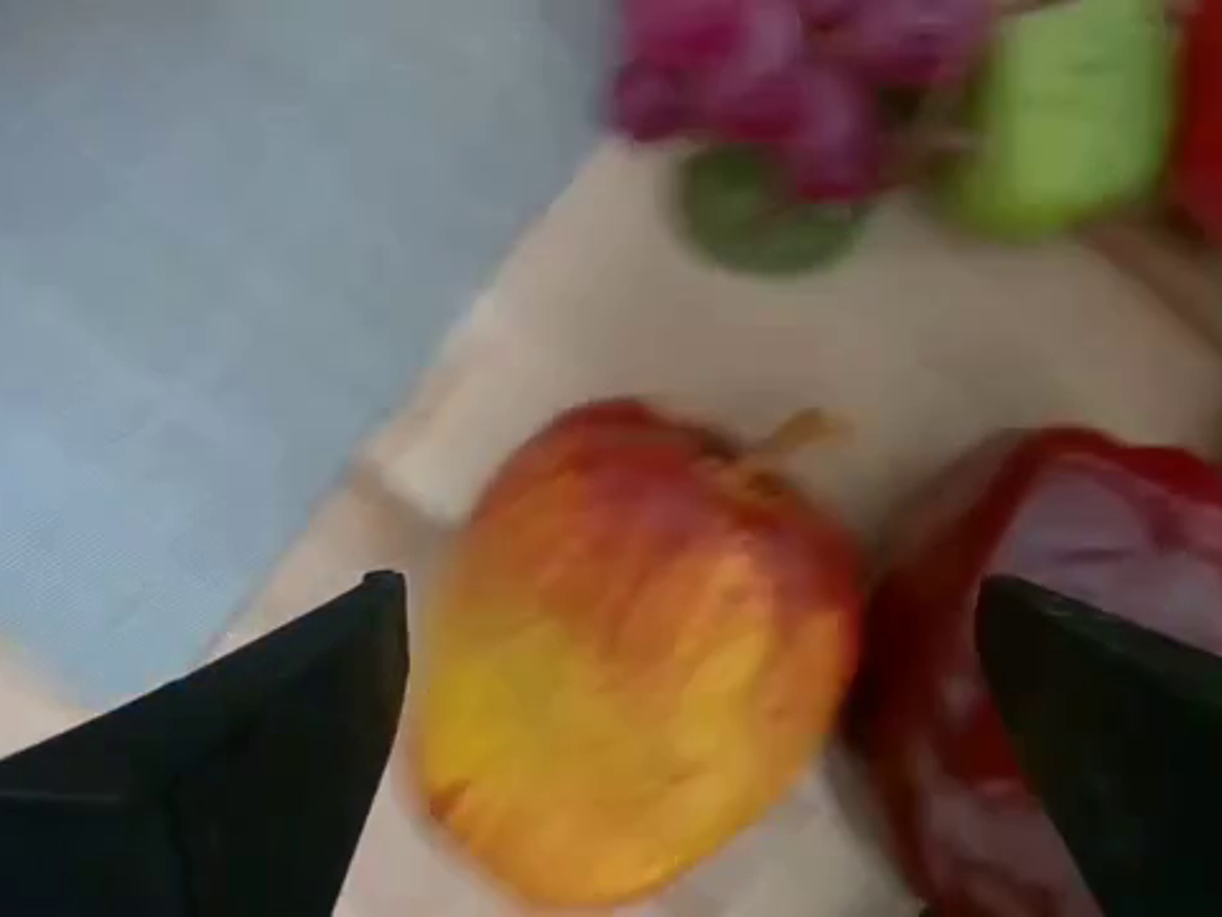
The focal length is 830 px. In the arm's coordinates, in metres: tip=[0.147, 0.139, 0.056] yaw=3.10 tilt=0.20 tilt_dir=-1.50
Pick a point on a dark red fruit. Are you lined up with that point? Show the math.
Dark red fruit: at (1123, 541)
Spot straight below the gripper: (701, 572)
Gap right in the image: about 0.072 m
Gap up in the image: about 0.002 m
Image right, in the arm's axes = (cos(yaw), sin(yaw)) = (cos(3.10), sin(3.10)) = (-0.999, 0.042)
Image up, in the arm's axes = (-sin(yaw), cos(yaw)) = (-0.042, -0.999)
Move = gap right * image right + gap up * image up = 0.072 * (-0.999, 0.042) + 0.002 * (-0.042, -0.999) = (-0.072, 0.001) m
Target = tip + move = (0.147, 0.139) + (-0.072, 0.001) = (0.075, 0.140) m
Distance to move = sqrt((-0.072)^2 + 0.001^2) = 0.072 m
Lined up (within 0.02 m)? 0.072 >= 0.02, so no
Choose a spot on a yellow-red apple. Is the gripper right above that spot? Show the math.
Yellow-red apple: at (627, 650)
Spot straight below the gripper: (701, 572)
Gap right in the image: about -0.010 m
Gap up in the image: about -0.012 m
Image right, in the arm's axes = (cos(yaw), sin(yaw)) = (cos(3.10), sin(3.10)) = (-0.999, 0.042)
Image up, in the arm's axes = (-sin(yaw), cos(yaw)) = (-0.042, -0.999)
Move = gap right * image right + gap up * image up = -0.010 * (-0.999, 0.042) + (-0.012) * (-0.042, -0.999) = (0.010, 0.012) m
Target = tip + move = (0.147, 0.139) + (0.010, 0.012) = (0.157, 0.151) m
Distance to move = sqrt(0.010^2 + 0.012^2) = 0.016 m
Lined up (within 0.02 m)? 0.016 < 0.02, so yes
